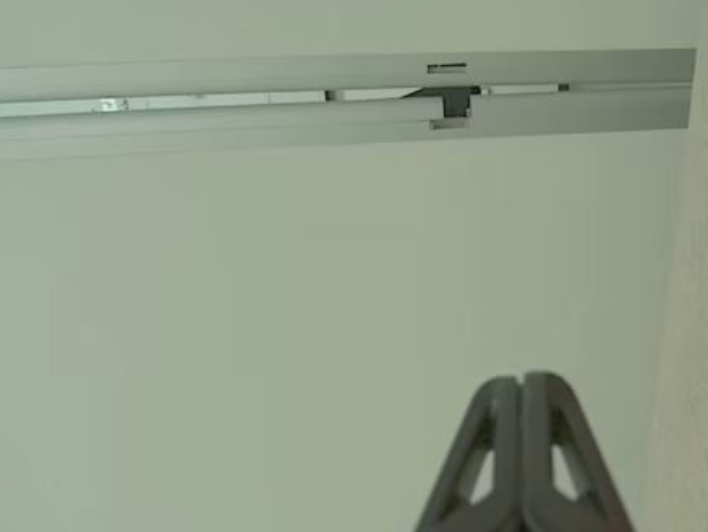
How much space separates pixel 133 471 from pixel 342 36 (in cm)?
53.8

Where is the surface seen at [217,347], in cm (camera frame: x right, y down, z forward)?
(-14.1, 8.7, 87.2)

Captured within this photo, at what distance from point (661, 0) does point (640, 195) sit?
181 mm

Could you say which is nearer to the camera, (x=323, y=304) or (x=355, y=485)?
(x=323, y=304)

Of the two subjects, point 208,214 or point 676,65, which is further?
point 208,214

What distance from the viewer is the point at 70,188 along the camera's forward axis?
797mm

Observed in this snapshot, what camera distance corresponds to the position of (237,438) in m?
0.921

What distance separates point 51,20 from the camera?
29.04 inches

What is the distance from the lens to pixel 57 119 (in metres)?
0.767

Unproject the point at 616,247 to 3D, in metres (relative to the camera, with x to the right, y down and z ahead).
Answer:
(0.266, -0.020, 0.794)

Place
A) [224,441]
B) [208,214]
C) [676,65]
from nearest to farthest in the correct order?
[676,65] → [208,214] → [224,441]

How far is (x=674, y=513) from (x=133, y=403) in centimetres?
63.8

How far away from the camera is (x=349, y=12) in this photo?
28.48 inches

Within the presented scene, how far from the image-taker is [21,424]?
0.916 m

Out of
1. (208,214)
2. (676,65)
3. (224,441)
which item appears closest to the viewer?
(676,65)

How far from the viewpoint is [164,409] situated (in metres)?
0.906

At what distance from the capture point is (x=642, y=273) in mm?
805

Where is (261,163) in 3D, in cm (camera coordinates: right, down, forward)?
(-8.4, -9.5, 78.5)

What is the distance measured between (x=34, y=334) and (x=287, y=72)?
1.237ft

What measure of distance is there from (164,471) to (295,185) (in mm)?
380

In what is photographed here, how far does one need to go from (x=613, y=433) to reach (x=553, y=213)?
293mm

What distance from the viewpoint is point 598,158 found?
2.479ft

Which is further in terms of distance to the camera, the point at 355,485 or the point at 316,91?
the point at 355,485
